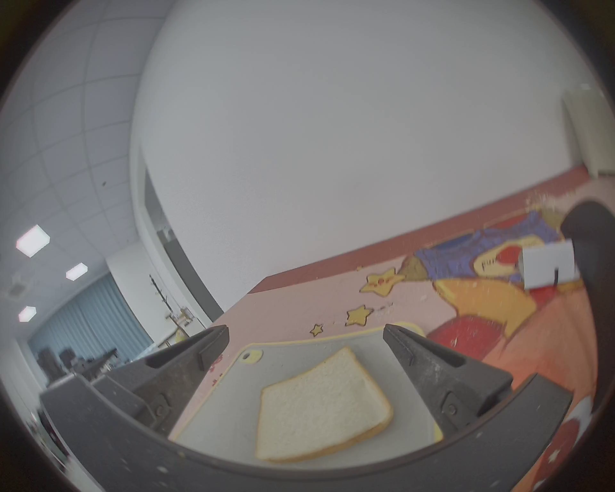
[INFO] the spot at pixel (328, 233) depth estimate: 43 cm
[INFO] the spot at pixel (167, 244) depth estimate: 211 cm
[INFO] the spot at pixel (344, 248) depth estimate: 43 cm
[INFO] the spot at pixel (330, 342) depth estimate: 17 cm
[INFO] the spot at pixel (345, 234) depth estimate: 41 cm
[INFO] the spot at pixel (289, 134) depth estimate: 37 cm
